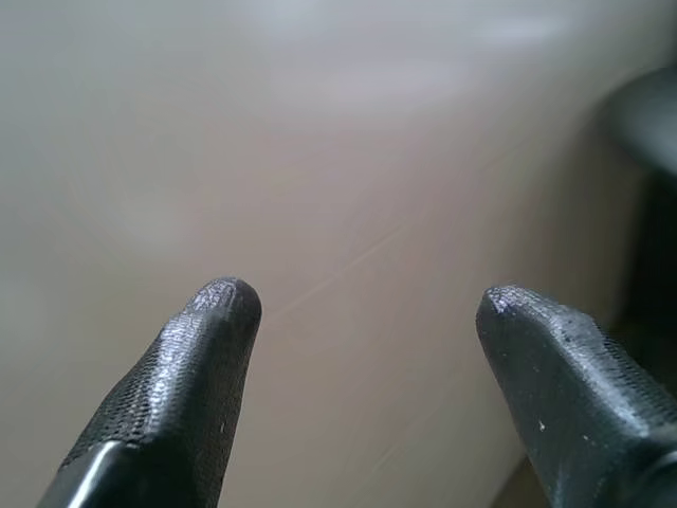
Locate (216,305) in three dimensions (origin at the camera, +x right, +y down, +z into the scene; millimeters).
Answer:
(-25, 10, 84)

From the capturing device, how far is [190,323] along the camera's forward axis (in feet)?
0.251

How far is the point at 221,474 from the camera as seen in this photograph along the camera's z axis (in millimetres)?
74

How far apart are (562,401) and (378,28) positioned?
10.84 inches

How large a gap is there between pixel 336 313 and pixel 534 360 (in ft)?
0.879

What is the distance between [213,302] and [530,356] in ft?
0.201

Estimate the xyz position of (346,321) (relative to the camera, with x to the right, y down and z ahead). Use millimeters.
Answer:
(4, 55, 351)

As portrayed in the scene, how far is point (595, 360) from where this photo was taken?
6.6 centimetres

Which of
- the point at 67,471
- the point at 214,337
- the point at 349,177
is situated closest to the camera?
the point at 67,471

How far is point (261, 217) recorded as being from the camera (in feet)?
0.864

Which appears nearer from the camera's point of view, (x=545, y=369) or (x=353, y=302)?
(x=545, y=369)

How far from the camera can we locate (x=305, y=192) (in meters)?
0.282

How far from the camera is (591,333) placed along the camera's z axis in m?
0.071

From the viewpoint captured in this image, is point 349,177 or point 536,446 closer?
point 536,446

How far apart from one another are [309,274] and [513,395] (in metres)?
0.228

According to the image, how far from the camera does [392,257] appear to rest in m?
0.370

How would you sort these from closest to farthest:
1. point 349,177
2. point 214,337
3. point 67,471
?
point 67,471, point 214,337, point 349,177

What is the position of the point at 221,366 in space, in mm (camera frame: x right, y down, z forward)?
(-20, 19, 73)

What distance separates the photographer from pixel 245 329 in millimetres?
90

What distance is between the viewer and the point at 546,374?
7.3 centimetres

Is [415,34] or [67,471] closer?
[67,471]

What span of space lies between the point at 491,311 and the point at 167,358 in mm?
67
